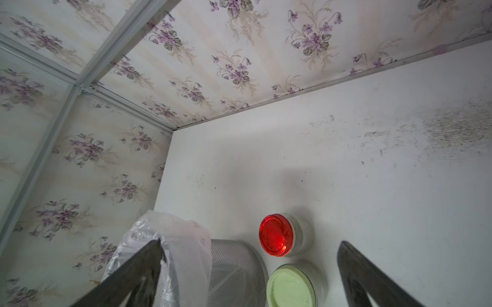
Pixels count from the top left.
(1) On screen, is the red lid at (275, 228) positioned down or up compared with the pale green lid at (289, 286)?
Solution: Up.
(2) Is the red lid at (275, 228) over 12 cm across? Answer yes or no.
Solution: No.
